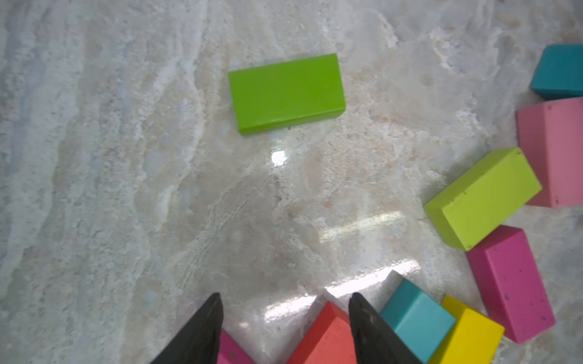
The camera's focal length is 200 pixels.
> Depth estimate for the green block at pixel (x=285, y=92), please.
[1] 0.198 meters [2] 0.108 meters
[2]
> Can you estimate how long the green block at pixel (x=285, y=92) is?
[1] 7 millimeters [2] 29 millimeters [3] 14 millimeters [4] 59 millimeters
[4]
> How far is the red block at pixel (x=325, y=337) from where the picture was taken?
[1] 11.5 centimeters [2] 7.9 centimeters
[1]
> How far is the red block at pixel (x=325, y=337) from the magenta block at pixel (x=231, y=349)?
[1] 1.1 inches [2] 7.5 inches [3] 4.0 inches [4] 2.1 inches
[4]
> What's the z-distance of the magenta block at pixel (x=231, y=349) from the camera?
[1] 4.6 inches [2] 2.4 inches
[1]
